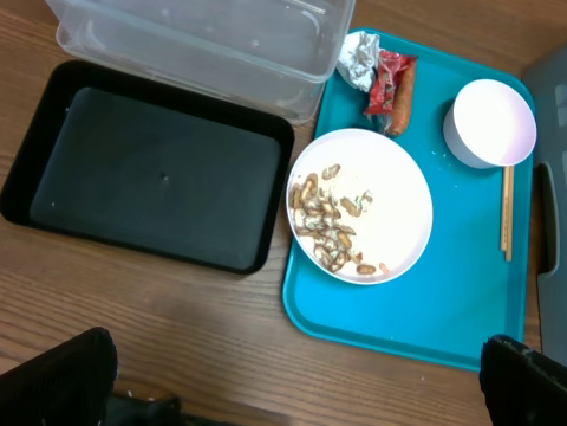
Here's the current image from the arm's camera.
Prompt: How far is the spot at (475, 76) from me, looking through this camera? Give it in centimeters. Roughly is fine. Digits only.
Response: 54

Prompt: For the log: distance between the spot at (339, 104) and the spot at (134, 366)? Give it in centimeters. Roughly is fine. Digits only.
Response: 39

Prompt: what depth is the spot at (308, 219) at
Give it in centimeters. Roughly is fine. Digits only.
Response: 44

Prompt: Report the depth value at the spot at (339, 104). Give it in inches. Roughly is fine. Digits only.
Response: 20

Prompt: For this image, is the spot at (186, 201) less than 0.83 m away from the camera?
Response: Yes

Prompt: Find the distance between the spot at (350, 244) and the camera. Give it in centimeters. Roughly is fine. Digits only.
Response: 44

